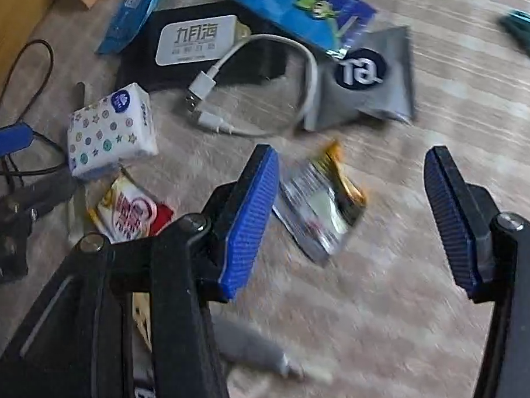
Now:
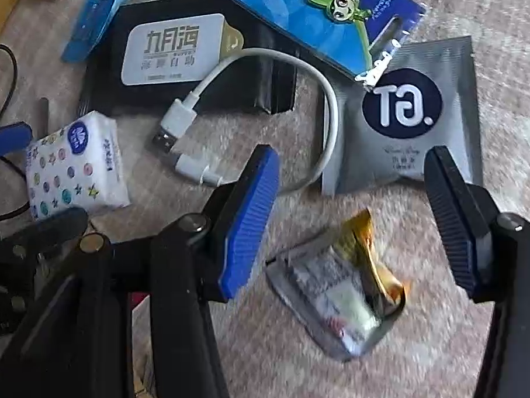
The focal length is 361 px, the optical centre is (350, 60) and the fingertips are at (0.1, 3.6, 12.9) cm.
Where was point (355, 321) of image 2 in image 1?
[329, 222]
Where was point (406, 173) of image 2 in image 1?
[363, 110]
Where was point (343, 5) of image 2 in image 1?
[320, 8]
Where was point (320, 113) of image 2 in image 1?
[304, 78]
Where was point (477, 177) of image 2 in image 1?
[416, 118]
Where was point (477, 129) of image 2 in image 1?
[413, 86]
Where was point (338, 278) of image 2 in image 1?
[316, 189]
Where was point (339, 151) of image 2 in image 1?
[317, 102]
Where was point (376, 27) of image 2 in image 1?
[343, 22]
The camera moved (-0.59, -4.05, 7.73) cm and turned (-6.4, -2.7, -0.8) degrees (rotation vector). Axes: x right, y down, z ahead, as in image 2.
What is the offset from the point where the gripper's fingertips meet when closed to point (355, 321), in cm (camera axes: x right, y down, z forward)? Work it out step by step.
Same point in image 1: (329, 222)
Lens distortion: too large to triangulate
Estimated depth: about 12.6 cm
Right of the camera: about 0.2 cm
Down from the camera: about 11.2 cm
Offset = (right, down, depth) - fingertips = (0.2, 11.2, 12.6) - (0.1, 3.6, 12.9) = (0.1, 7.6, -0.3) cm
Between the fingers? no
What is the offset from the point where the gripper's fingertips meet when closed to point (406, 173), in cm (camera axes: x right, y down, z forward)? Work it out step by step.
Same point in image 1: (363, 110)
Lens distortion: small
Corrected for the turn = (363, 110) rotated by (6.4, 2.7, 0.8) degrees = (379, 70)
Parallax in y = 70 - 173 = -103 px
Pixels from centre = 70 - 60 = 10 px
Depth = (focal length * move down - pixels from centre * move ahead) / parallax = (361 * (-4.05) - 10 * 7.73) / (-103) = (-1462.05 - 77.3) / (-103) = -1539.35 / (-103) = 14.9 cm
Right of the camera: about 2.4 cm
Down from the camera: about 4.9 cm
Offset = (right, down, depth) - fingertips = (2.4, 4.9, 14.9) - (0.1, 3.6, 12.9) = (2.3, 1.3, 2.0) cm
Between the fingers? no
